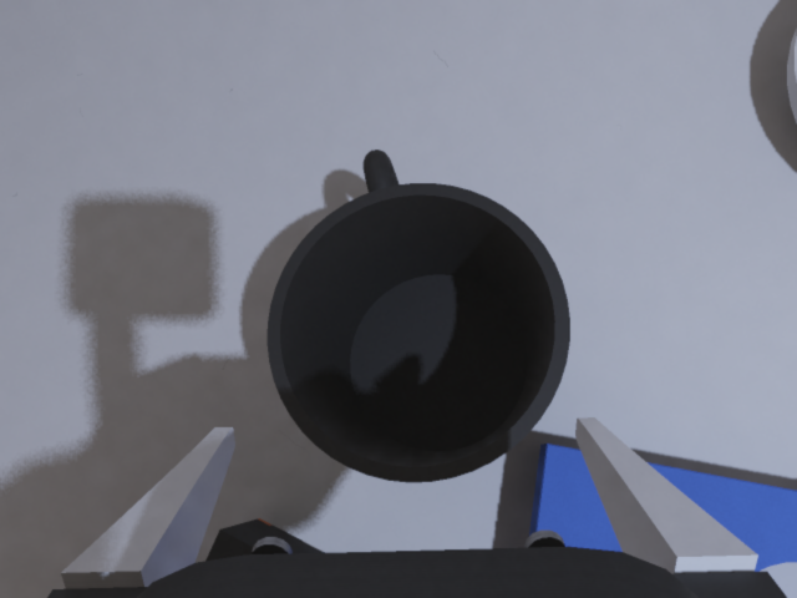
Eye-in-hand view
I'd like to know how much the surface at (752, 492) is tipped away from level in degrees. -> 0 degrees
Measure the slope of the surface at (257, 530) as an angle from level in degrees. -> 90 degrees
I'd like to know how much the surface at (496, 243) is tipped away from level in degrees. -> 87 degrees
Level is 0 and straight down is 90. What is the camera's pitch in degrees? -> 72 degrees
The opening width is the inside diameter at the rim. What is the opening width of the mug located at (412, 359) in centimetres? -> 8 cm
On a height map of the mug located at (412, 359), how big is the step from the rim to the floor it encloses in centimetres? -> 7 cm
